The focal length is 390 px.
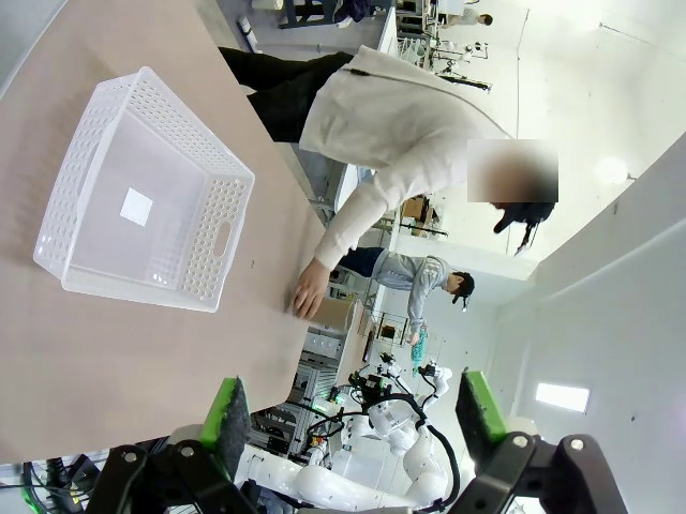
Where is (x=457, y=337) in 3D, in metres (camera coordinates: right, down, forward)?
(1.685, 1.001, 5.127)

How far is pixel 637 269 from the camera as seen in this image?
2.10m

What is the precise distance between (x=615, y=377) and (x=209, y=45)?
277.0cm

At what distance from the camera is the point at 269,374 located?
130.8cm

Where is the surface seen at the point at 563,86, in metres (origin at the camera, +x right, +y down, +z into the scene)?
(3.020, -2.373, 4.138)

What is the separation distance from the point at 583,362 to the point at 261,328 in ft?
8.83

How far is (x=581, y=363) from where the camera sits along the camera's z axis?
262.1 centimetres

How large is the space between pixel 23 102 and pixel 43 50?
0.06 m

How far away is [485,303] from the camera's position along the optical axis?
5144 mm

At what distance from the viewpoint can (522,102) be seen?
4.33 metres

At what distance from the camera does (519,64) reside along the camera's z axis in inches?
171.12

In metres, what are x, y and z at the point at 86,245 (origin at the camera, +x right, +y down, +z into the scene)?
(-0.293, -0.023, 0.393)

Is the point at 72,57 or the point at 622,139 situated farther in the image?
the point at 622,139

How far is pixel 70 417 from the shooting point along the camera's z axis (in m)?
0.39

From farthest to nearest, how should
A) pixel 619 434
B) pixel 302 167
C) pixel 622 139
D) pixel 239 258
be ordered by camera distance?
1. pixel 622 139
2. pixel 302 167
3. pixel 619 434
4. pixel 239 258

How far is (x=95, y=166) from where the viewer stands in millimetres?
298

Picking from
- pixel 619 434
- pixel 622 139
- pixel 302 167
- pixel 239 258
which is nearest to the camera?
pixel 239 258

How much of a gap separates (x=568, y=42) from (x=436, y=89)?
4914 millimetres

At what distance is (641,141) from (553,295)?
2409 mm

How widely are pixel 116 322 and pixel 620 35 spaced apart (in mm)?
6157

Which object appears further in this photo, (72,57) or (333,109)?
(333,109)

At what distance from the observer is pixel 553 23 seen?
4005 millimetres
